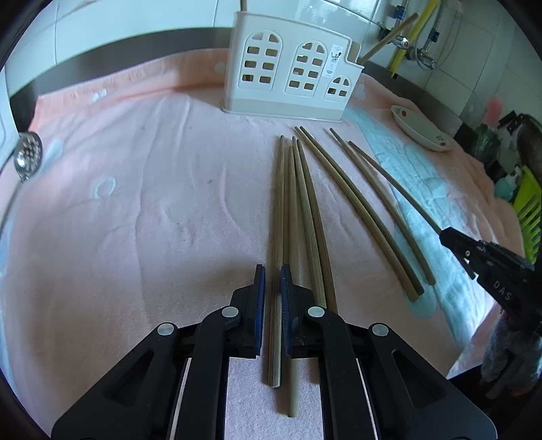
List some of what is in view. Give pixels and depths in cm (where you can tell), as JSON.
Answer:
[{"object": "metal strainer spoon", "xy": [29, 156]}, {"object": "white house-shaped utensil holder", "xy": [291, 68], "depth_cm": 21.2}]

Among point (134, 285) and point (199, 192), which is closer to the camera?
point (134, 285)

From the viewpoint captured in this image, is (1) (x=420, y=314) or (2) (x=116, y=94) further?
(2) (x=116, y=94)

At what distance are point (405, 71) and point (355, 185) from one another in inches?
20.78

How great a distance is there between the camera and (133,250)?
11.9 centimetres

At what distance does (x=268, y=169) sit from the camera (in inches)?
7.64

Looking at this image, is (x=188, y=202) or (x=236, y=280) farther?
(x=188, y=202)

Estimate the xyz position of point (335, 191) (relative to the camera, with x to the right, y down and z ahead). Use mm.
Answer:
(60, -27, 195)

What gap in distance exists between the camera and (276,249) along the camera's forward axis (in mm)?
144

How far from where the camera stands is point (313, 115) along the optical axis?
11.07 inches

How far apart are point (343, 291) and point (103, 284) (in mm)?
165

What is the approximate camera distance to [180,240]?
13.2cm

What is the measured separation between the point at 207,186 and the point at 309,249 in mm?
96

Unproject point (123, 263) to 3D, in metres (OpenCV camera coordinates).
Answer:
(-0.101, 0.030, 0.111)

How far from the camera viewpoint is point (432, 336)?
120mm

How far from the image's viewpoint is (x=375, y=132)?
1.075 ft

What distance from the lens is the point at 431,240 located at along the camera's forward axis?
188mm

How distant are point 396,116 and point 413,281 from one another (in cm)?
39.0
